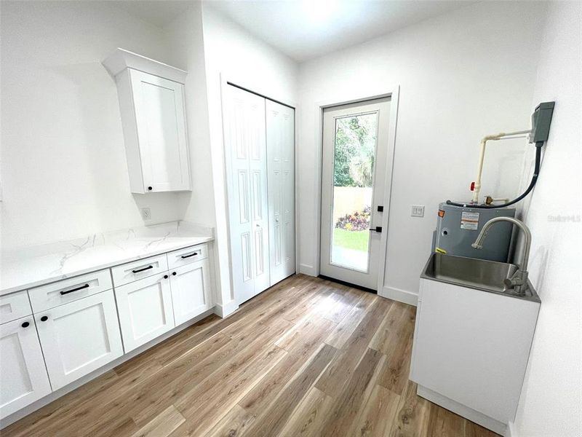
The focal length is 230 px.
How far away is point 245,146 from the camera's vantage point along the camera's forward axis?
7.69 ft

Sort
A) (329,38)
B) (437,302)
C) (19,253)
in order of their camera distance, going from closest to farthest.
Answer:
(437,302)
(19,253)
(329,38)

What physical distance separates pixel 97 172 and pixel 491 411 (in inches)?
125

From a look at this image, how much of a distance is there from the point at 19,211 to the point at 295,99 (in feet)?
9.08

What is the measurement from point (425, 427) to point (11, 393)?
2.36 metres

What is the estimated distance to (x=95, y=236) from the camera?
1957 millimetres

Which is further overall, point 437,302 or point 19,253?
point 19,253

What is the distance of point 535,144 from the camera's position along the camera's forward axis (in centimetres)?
139

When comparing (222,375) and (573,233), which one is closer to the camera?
(573,233)

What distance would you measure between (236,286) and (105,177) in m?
1.54

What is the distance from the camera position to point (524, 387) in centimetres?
114

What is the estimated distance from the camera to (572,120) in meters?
1.01

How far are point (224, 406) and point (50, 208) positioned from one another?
191 cm

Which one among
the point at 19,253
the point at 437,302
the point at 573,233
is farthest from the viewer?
the point at 19,253

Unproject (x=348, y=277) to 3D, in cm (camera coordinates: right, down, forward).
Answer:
(75, 77, 300)

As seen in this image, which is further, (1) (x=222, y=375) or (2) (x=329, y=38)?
(2) (x=329, y=38)

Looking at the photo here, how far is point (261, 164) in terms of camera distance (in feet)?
8.34

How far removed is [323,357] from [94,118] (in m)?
2.70

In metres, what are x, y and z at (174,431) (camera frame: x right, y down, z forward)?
(-0.66, 1.21, 1.31)

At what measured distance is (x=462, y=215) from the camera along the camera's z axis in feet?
5.73

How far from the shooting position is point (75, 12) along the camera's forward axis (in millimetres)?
1743

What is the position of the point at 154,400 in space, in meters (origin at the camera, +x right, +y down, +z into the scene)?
(-0.89, 1.18, 1.50)

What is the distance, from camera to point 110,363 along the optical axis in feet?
5.66
